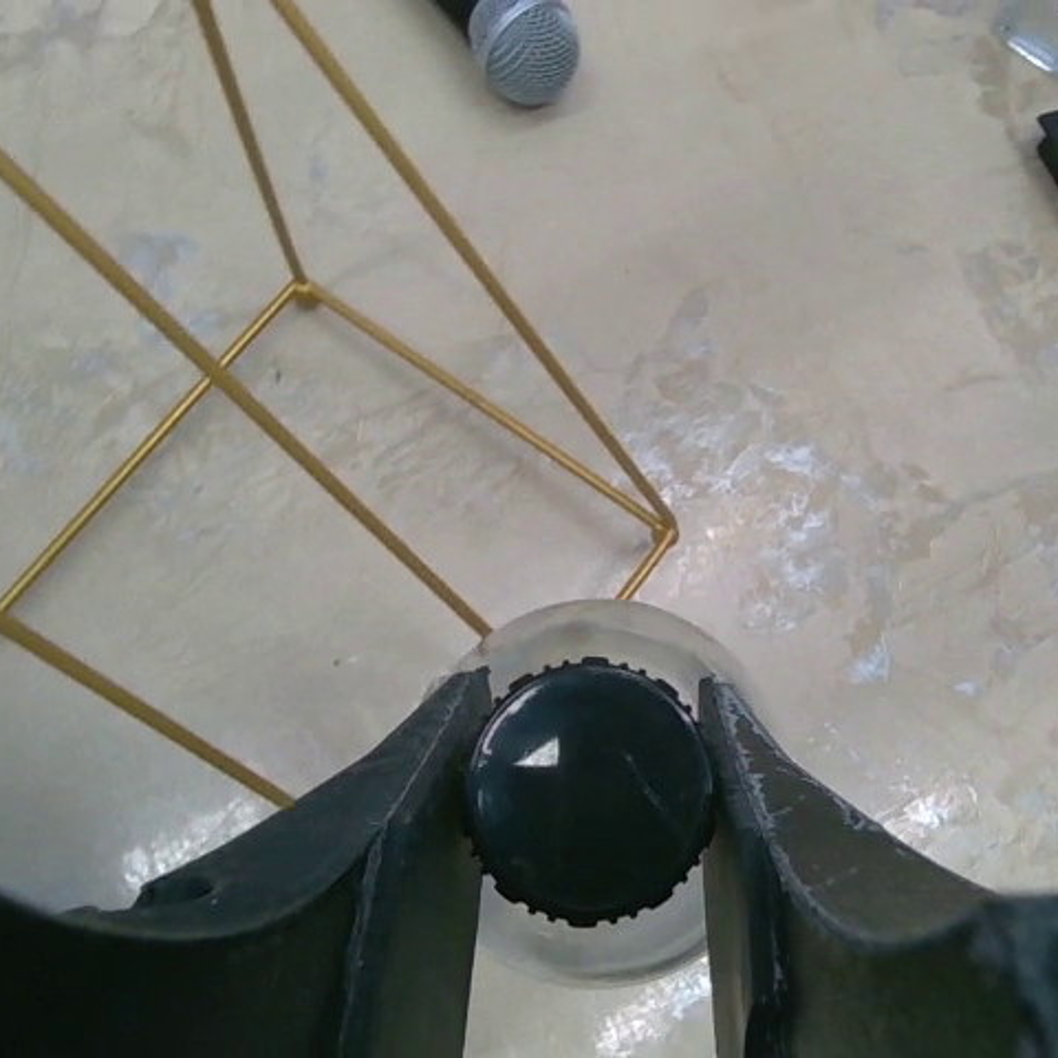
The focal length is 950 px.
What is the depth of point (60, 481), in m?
0.378
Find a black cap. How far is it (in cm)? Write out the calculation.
Location: (587, 770)
Edge pixels: (547, 672), (628, 914)
Size in pixels = √((628 − 547)² + (914 − 672)²) = 255 px
Physical size ≈ 2.9 cm
Depth = focal length × physical size / size in pixels = 950 × 2.9 / 255 = 10.8 cm
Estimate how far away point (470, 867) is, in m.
0.118
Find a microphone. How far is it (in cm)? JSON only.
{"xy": [530, 56], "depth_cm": 44.1}
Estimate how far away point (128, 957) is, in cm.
4.3
